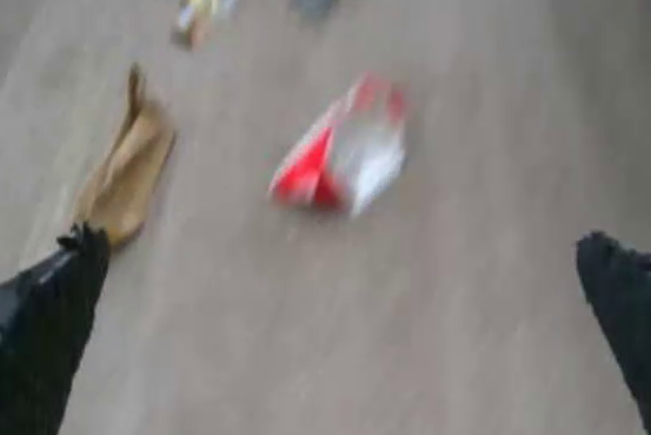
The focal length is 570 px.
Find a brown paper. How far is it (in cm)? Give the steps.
Position in the image: (114, 200)
Endpoints: (109, 149), (160, 170)
Apparent size = √((160 - 109)² + (170 - 149)²) = 55 px
True size ≈ 6.1 cm
Distance = focal length × true size / apparent size = 570 × 6.1 / 55 = 63.2 cm
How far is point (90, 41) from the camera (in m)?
0.866
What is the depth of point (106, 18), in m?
0.889
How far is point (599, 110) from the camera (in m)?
0.618
